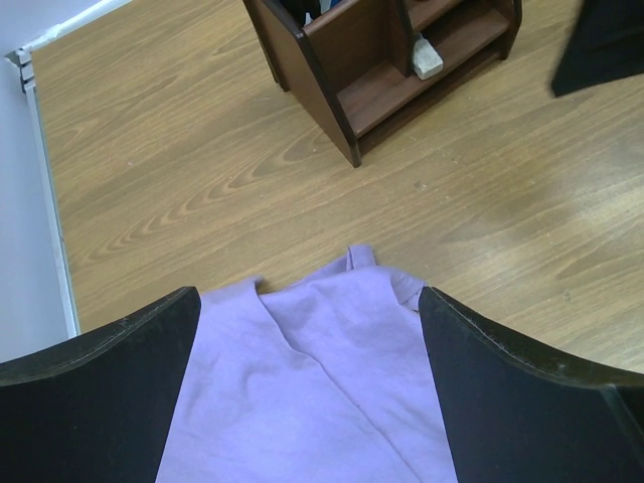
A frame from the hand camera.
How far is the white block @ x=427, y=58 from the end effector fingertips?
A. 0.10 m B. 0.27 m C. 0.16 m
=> B
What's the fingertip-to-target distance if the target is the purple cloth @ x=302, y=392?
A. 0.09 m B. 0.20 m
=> B
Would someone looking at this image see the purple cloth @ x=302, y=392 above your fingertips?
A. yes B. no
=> B
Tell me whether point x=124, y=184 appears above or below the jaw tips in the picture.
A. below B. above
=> B
